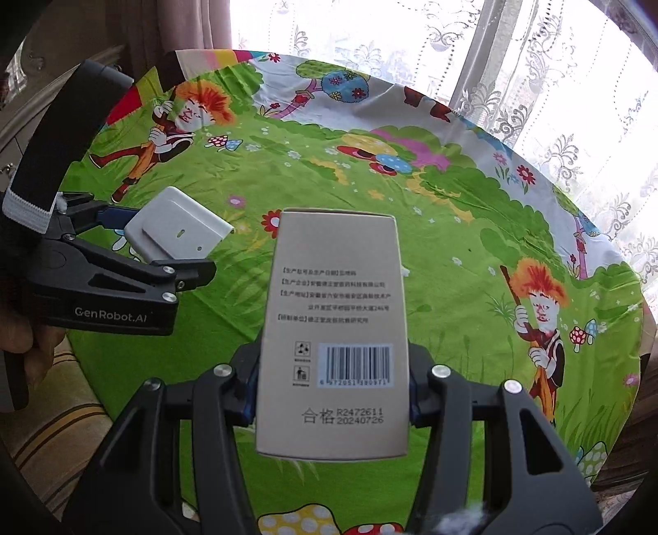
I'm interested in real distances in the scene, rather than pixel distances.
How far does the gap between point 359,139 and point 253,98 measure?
222 mm

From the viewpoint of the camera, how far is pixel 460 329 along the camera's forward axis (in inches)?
8.17

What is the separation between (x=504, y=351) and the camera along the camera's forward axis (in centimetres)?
19.7

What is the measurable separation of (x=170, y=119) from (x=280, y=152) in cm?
20.8

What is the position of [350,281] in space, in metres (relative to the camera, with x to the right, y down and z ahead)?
(0.006, 0.009, 0.087)

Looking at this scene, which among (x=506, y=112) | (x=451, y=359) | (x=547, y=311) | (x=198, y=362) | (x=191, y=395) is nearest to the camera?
(x=191, y=395)

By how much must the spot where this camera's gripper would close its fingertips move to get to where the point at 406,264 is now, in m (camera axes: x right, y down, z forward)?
(0.070, -0.027, 0.110)

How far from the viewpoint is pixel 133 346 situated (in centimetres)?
15.3

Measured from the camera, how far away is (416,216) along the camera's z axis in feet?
0.929

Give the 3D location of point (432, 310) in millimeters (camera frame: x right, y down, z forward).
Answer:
(91, 51, 214)

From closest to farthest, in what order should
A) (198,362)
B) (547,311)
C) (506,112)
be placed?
(198,362) < (547,311) < (506,112)

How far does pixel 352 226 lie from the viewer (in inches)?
3.84

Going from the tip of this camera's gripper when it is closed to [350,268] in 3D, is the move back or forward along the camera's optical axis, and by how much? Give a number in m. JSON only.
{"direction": "back", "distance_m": 0.040}

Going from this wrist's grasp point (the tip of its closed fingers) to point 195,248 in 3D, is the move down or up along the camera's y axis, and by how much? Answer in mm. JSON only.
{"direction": "up", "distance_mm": 41}

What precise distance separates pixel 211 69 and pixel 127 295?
0.461 metres

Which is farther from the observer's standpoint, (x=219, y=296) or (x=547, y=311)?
(x=547, y=311)

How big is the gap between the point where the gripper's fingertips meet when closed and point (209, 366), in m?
0.110

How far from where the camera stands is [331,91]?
1.374 ft

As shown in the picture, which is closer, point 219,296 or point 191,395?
point 191,395

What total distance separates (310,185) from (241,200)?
81 millimetres

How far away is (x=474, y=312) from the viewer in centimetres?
22.0

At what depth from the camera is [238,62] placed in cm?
36.9

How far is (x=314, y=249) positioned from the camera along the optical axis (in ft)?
0.303

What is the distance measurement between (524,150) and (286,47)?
58.3 cm

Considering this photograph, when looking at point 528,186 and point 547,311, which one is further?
point 528,186

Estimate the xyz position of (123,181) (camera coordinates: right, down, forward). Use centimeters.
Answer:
(-29.4, -10.4, 25.3)

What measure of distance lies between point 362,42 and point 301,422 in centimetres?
63.0
